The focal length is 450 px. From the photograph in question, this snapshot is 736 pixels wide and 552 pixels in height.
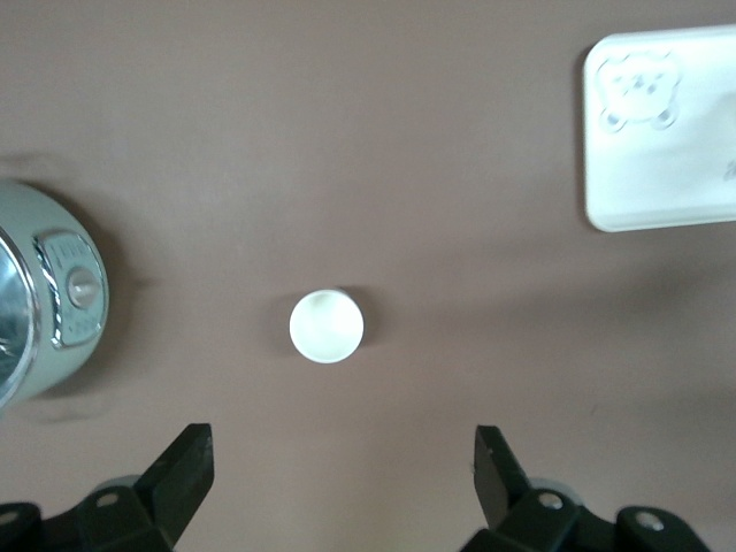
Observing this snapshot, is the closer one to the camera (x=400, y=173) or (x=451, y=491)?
(x=400, y=173)

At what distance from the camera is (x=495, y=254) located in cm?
54.7

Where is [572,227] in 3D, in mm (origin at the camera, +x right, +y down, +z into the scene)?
(246, -66, 545)

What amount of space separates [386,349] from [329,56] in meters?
0.352

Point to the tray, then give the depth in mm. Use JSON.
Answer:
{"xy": [656, 151], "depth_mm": 533}

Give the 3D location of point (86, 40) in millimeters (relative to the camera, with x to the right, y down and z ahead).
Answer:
(-318, -269, 494)

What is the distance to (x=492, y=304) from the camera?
1.823 ft

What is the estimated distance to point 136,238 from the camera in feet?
1.731

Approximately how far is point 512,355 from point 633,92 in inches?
13.64

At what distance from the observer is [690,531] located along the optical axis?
0.309 feet

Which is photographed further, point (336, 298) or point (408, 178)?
point (408, 178)

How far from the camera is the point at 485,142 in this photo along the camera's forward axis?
1.729ft

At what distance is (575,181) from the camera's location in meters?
0.537

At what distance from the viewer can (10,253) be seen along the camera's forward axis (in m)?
0.398

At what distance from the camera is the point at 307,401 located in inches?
22.24

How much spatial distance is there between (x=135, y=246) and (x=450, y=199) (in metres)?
0.381

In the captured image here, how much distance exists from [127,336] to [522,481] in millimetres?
547

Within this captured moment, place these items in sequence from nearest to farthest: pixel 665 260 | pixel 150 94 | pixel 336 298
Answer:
1. pixel 336 298
2. pixel 150 94
3. pixel 665 260
